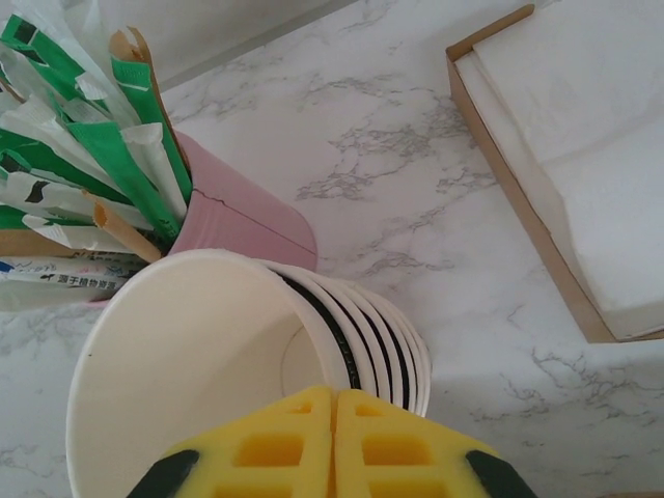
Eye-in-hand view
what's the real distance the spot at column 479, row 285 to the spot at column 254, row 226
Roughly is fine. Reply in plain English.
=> Somewhere around 6 inches.
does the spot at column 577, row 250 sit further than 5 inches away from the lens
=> yep
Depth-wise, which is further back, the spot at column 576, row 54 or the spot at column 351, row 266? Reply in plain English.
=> I think the spot at column 351, row 266.
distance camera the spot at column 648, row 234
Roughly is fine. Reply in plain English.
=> 9 inches, roughly.
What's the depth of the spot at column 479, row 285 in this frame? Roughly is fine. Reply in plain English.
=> The depth is 11 inches.
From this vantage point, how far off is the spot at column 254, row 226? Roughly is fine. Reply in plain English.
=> Estimated at 9 inches.
